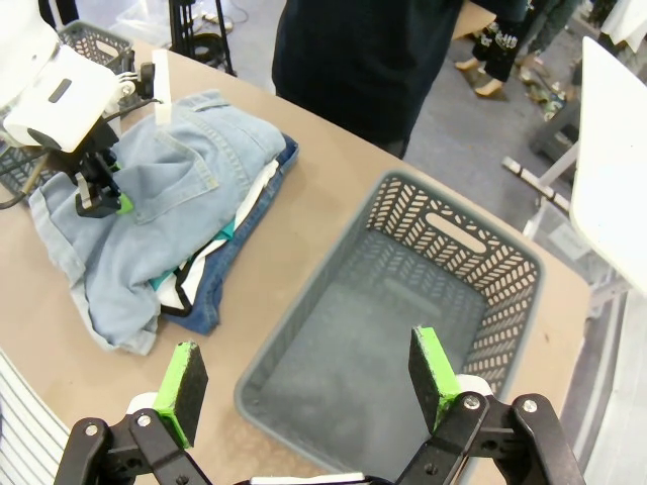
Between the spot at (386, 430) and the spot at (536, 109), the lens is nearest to the spot at (386, 430).
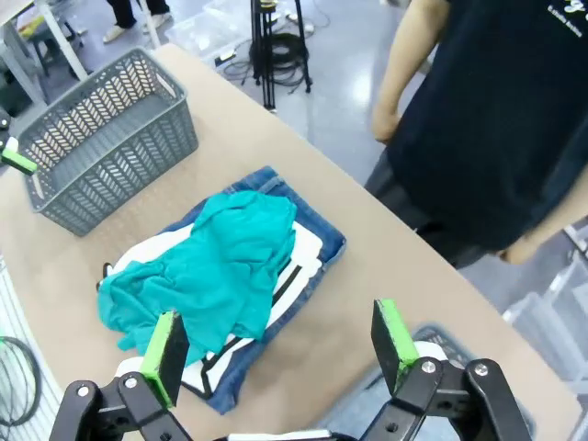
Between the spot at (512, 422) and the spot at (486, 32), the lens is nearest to the spot at (512, 422).
